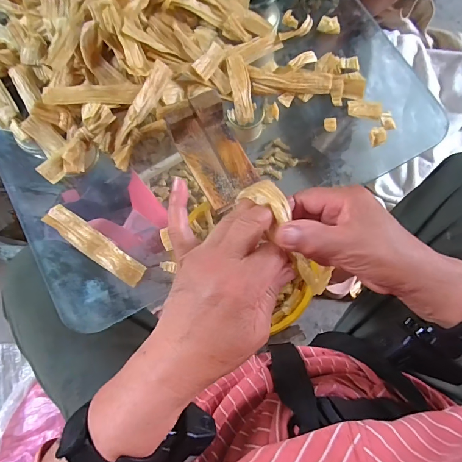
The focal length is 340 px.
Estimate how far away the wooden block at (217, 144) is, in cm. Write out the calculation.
Opposite edges: (182, 101), (233, 205)
Physical size ≈ 12.2 cm
Size in pixels = √((233 - 182)² + (205 - 101)²) = 116 px
Distance = focal length · physical size / size in pixels = 340 · 12.2 / 116 = 35.8 cm
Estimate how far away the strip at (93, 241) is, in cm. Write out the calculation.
Opposite edges: (49, 210), (140, 280)
Physical size ≈ 12.4 cm
Size in pixels = √((140 - 49)² + (280 - 210)²) = 115 px
Distance = focal length · physical size / size in pixels = 340 · 12.4 / 115 = 36.7 cm
